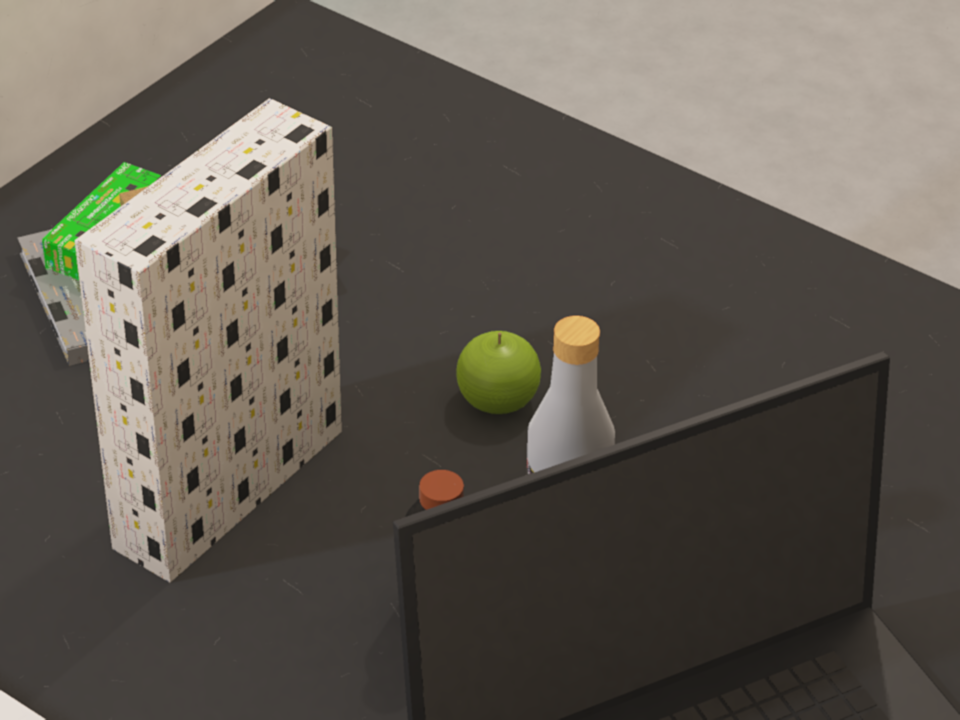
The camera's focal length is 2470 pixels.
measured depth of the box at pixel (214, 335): 5.6 feet
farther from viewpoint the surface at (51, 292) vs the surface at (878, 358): the surface at (51, 292)
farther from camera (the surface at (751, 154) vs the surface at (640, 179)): the surface at (751, 154)
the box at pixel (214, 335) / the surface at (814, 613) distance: 1.5 feet
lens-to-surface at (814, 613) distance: 5.7 feet
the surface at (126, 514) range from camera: 5.8 feet
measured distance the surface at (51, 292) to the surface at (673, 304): 1.7 feet
